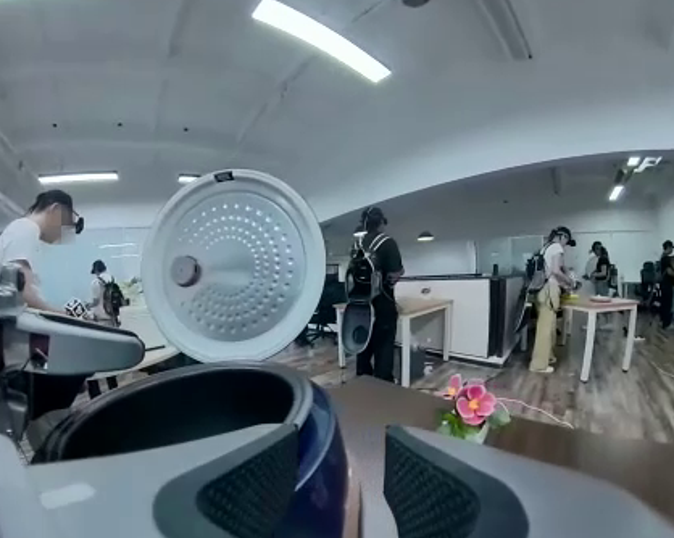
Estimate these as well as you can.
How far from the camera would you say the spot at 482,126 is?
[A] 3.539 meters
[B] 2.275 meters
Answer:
B
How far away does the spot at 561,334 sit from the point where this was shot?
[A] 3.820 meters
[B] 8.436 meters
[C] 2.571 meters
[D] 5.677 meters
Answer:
C
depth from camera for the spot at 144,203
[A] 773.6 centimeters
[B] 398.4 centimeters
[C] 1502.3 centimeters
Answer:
B
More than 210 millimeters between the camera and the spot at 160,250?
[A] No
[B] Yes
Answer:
B
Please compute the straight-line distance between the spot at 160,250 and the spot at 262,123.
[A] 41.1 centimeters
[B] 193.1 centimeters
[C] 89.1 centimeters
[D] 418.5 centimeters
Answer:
D
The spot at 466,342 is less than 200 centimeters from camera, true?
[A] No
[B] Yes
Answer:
A
